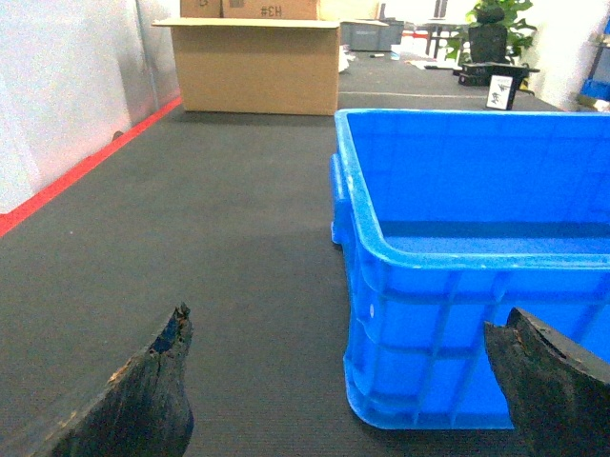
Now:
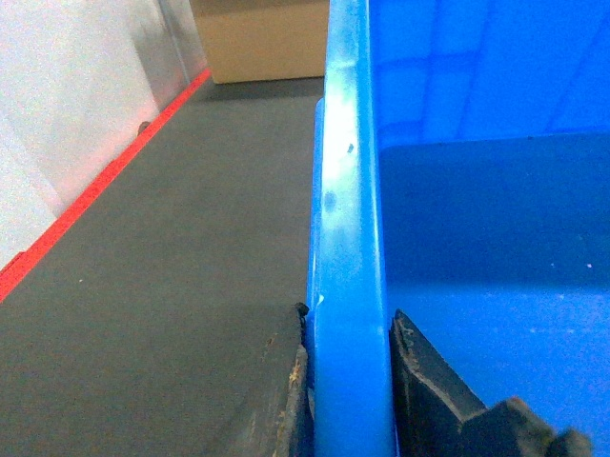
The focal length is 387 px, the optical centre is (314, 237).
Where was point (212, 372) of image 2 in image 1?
[203, 286]
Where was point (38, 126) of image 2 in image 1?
[33, 110]
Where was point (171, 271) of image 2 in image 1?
[158, 228]
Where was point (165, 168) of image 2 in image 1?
[143, 164]
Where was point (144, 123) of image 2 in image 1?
[118, 132]
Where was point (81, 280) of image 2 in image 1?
[71, 232]
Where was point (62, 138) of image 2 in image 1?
[50, 126]
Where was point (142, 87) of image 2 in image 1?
[120, 101]
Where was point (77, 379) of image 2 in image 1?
[79, 292]
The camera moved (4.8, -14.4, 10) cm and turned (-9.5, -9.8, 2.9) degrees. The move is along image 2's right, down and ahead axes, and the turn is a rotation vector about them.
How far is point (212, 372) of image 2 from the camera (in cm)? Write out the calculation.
In image 1: (203, 286)
Lens distortion: small
Corrected for the turn = (203, 286) rotated by (9.5, 9.8, -2.9) degrees = (274, 225)
Parallax in y = 225 - 372 = -147 px
Pixels from centre = 225 - 237 = -12 px
Depth = (focal length · move down - pixels from centre · move ahead) / parallax = (387 · (-14.4) - (-12) · 10) / (-147) = (-5572.8 - (-120)) / (-147) = -5452.8 / (-147) = 37.1 cm
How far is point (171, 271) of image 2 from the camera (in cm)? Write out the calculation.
In image 1: (158, 228)
Lens distortion: small
Corrected for the turn = (158, 228) rotated by (9.5, 9.8, -2.9) degrees = (227, 171)
Parallax in y = 171 - 271 = -100 px
Pixels from centre = 171 - 237 = -66 px
Depth = (focal length · move down - pixels from centre · move ahead) / parallax = (387 · (-14.4) - (-66) · 10) / (-100) = (-5572.8 - (-660)) / (-100) = -4912.8 / (-100) = 49.1 cm
